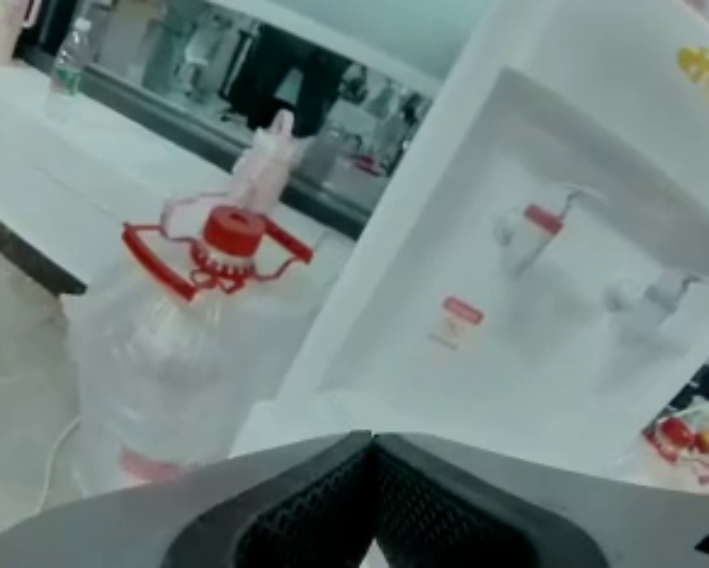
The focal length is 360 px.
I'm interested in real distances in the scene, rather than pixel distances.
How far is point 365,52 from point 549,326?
78.3 centimetres

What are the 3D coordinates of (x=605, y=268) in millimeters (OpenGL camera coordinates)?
(192, 9, -248)

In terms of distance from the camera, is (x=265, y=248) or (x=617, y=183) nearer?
(x=617, y=183)

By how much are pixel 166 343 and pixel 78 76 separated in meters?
0.710

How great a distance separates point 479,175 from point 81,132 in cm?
84.1

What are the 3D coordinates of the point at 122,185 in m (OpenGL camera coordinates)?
(-0.442, 0.180, -0.617)

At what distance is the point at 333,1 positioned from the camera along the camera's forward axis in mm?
739

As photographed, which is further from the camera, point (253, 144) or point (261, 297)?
point (253, 144)

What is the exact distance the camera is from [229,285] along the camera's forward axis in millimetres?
368

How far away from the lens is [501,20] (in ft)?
0.580

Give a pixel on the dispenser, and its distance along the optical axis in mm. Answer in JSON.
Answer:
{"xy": [598, 195], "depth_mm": 230}

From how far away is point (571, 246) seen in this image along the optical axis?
0.815 ft

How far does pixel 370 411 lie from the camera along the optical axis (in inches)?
12.84

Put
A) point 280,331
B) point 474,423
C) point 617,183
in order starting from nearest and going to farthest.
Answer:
point 617,183 → point 474,423 → point 280,331

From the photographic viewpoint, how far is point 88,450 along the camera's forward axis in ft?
1.422

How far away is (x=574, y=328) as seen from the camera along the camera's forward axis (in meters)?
0.271

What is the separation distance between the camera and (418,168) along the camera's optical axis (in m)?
0.223

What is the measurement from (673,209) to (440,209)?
17.7 centimetres
